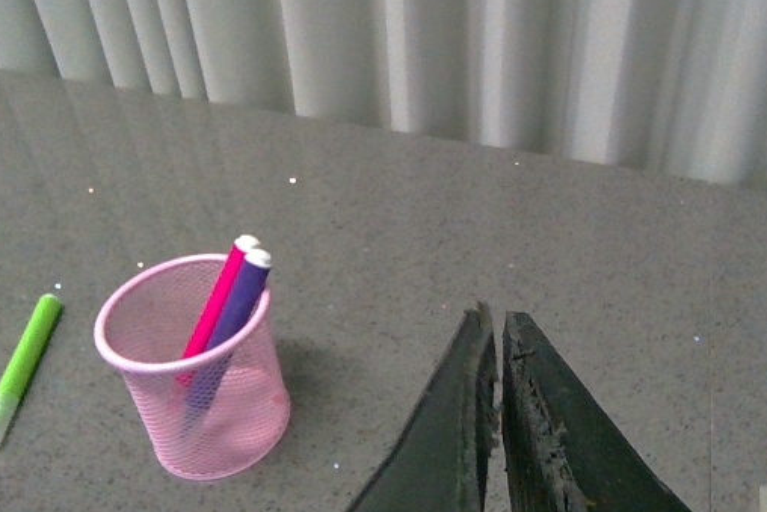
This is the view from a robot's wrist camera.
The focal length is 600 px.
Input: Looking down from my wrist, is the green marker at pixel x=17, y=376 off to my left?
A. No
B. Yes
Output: B
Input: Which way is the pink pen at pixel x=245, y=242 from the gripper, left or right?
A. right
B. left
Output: B
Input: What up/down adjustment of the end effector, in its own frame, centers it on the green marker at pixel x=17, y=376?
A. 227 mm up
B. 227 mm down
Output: B
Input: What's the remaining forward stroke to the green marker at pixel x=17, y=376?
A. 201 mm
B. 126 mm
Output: A
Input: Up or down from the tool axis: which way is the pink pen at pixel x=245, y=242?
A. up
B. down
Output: B
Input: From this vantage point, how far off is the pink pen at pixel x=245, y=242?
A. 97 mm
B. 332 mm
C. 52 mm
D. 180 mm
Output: B
